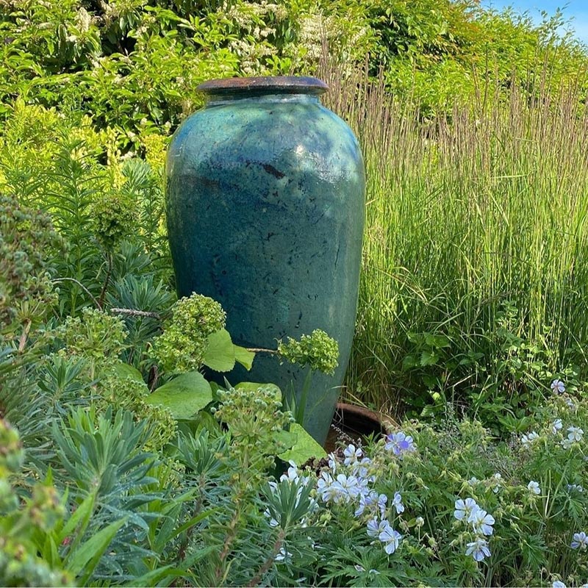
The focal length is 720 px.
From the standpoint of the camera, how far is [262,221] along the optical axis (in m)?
2.37

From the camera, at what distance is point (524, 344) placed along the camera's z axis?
3168 millimetres

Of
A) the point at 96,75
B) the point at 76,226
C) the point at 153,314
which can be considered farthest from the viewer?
the point at 96,75

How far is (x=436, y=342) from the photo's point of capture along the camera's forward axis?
313 centimetres

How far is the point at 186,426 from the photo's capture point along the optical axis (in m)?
2.01

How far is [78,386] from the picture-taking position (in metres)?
1.50

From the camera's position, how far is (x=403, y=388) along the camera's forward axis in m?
3.35

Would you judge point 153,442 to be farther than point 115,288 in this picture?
No

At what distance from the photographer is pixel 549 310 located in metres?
3.30

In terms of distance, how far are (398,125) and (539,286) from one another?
1171 millimetres

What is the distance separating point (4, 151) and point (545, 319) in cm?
248

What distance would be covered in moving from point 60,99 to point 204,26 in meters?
1.23

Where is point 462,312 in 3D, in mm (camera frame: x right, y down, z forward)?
(771, 82, 3275)

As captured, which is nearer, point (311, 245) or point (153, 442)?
point (153, 442)

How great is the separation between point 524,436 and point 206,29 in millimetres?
4234

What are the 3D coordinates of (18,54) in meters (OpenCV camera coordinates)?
(-1.86, -1.62, 4.84)

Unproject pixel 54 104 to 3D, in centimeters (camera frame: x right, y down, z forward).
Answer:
(-163, -129, 487)

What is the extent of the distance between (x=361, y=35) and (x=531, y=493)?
539 centimetres

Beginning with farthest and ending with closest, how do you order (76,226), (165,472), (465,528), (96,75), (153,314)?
(96,75) > (76,226) > (153,314) > (465,528) > (165,472)

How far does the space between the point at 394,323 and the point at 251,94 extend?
1.33 metres

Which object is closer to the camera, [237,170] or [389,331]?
[237,170]

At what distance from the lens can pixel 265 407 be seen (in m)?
1.17

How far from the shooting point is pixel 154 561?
114 cm
